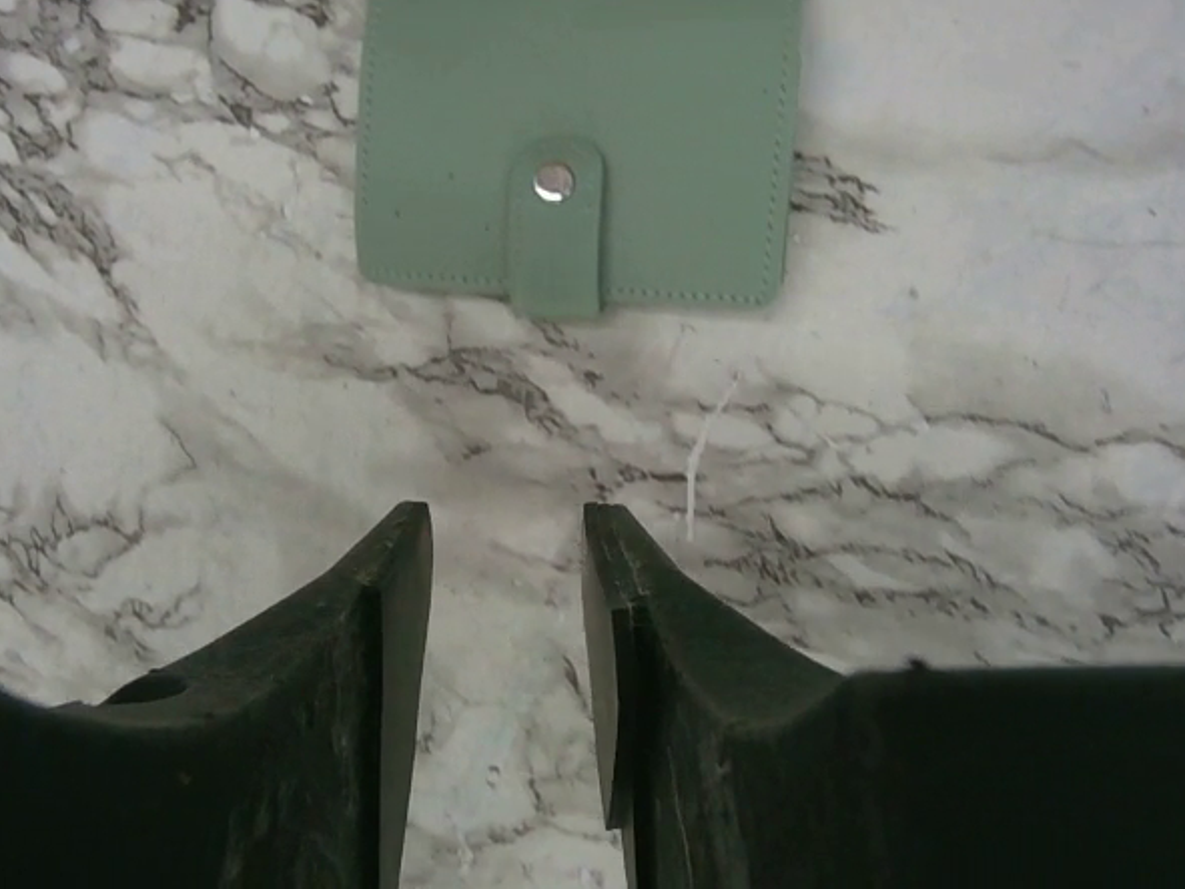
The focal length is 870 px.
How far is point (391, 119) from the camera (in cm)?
22.0
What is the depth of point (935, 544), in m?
0.206
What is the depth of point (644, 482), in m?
0.220
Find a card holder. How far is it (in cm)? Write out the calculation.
Position in the image: (578, 147)
Opposite edges: (358, 140), (793, 145)
Size in the image = √((793 − 358)² + (145 − 140)²) = 435 px
Real size ≈ 10.8 cm
Distance = focal length × real size ÷ size in the image = 870 × 10.8 ÷ 435 = 21.6 cm
